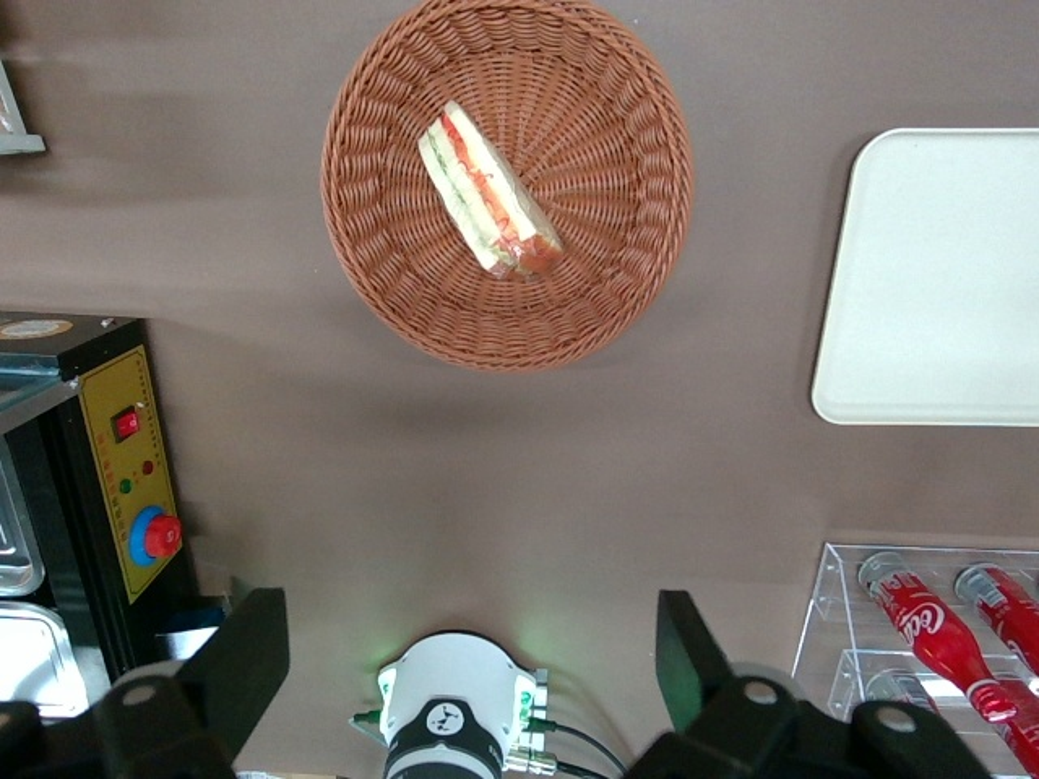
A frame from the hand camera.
Input: Where is the basket at pixel (406, 292) relative to the tray at pixel (940, 276) in the image, left or right?
(a) right (b) left
Output: (b) left
Input: From the camera's view, to reach the tray at pixel (940, 276), which way must the sandwich travel horizontally?
(a) right (b) left
Output: (a) right
